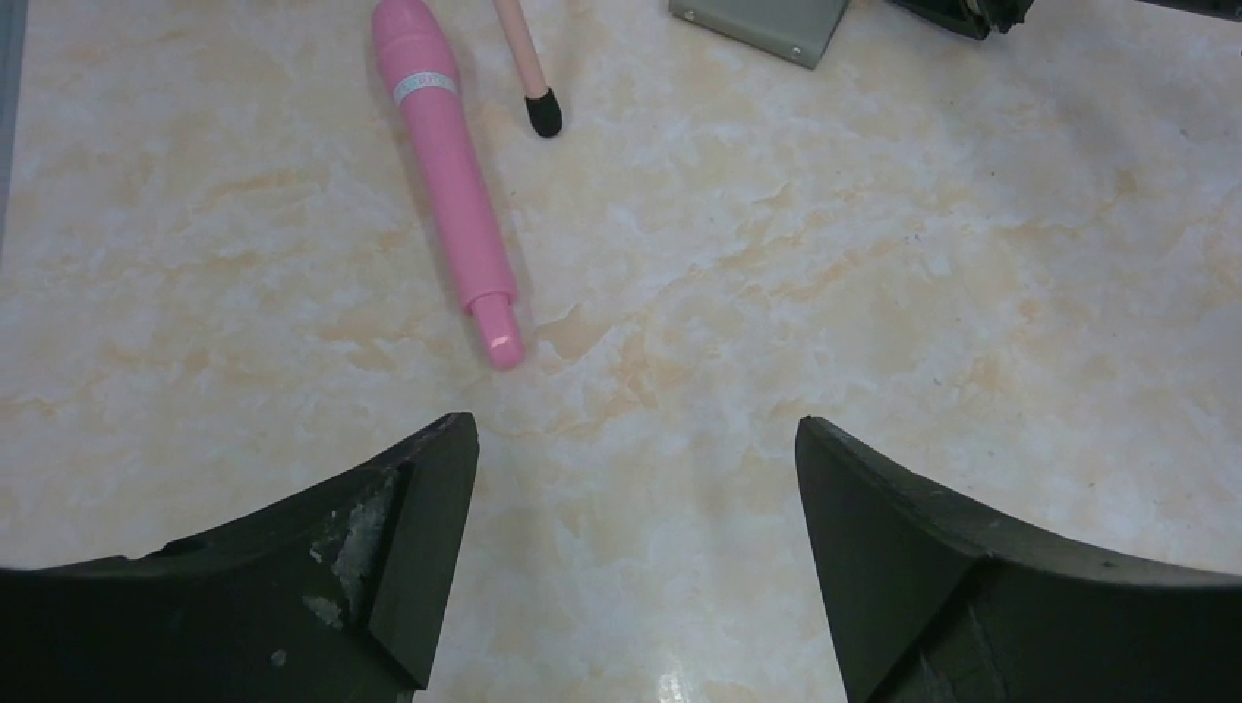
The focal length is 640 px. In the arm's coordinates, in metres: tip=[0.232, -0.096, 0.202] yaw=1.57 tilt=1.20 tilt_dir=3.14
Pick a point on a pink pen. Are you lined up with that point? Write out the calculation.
Pink pen: pixel (416, 62)
Where the gripper would land, going straight down: (632, 507)
Offset right in the picture ≈ -0.124 m
Offset up in the picture ≈ 0.246 m
Picture right, in the arm's axes = (cos(yaw), sin(yaw)) = (cos(1.57), sin(1.57)) = (0.001, 1.000)
Picture up, in the arm's axes = (-sin(yaw), cos(yaw)) = (-1.000, 0.001)
Move = offset right × picture right + offset up × picture up = -0.124 × (0.001, 1.000) + 0.246 × (-1.000, 0.001) = (-0.246, -0.124) m
Target = tip + move = (0.232, -0.096) + (-0.246, -0.124) = (-0.014, -0.220) m
Distance to move = √((-0.246)² + (-0.124)²) = 0.275 m
Lined up (within 0.02 m)? 0.275 ≥ 0.02, so no
